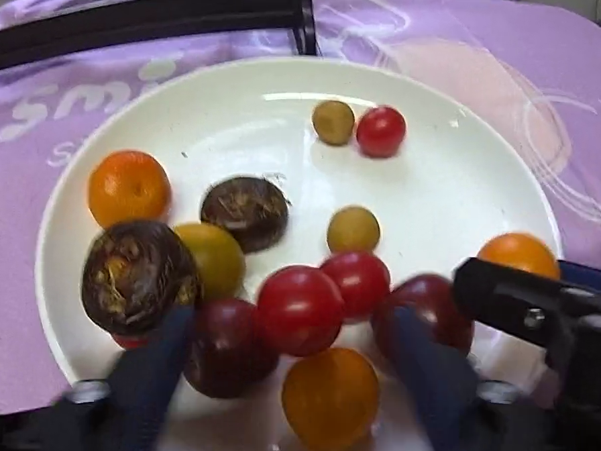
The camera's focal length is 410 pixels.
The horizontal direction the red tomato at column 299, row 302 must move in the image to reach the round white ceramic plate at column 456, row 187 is right.
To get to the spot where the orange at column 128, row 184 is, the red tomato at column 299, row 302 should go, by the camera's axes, 79 mm left, 39 mm up and 64 mm forward.
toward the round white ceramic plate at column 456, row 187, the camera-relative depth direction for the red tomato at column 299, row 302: farther
